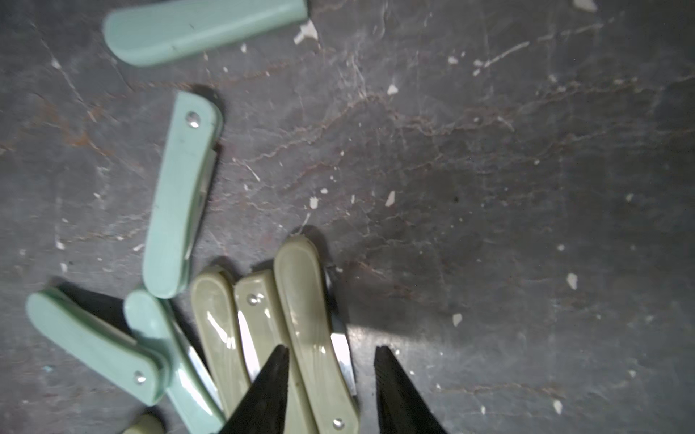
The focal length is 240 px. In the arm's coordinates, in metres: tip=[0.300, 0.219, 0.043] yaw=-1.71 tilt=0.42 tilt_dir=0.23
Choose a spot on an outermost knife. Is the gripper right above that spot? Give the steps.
Outermost knife: pixel (304, 300)
Going straight down, the gripper lands at: (344, 321)
Offset right in the picture ≈ -0.018 m
Offset up in the picture ≈ 0.013 m
Picture right, in the arm's axes = (cos(yaw), sin(yaw)) = (cos(-1.71), sin(-1.71)) = (-0.139, -0.990)
Picture up, in the arm's axes = (-sin(yaw), cos(yaw)) = (0.990, -0.139)
Move = offset right * picture right + offset up * picture up = -0.018 * (-0.139, -0.990) + 0.013 * (0.990, -0.139) = (0.015, 0.016) m
New position = tip + move = (0.300, 0.219) + (0.015, 0.016) = (0.315, 0.235) m
Length of the move = sqrt(0.015^2 + 0.016^2) = 0.022 m
Lined up (within 0.02 m)? 0.022 >= 0.02, so no
